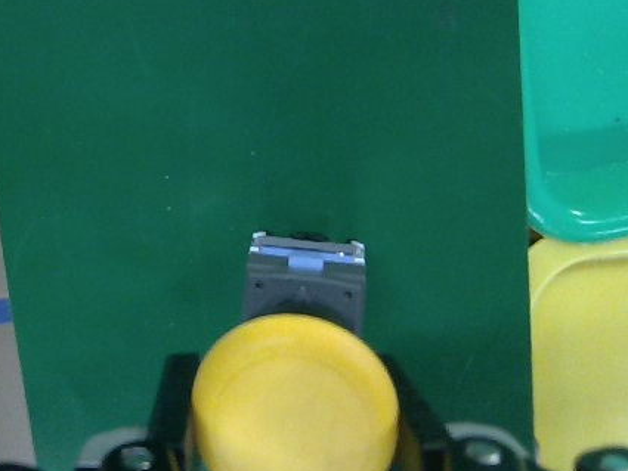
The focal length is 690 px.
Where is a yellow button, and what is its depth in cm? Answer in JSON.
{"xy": [294, 402], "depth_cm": 13.8}
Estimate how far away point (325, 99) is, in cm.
19.0
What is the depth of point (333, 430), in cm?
13.5
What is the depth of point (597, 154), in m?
0.262
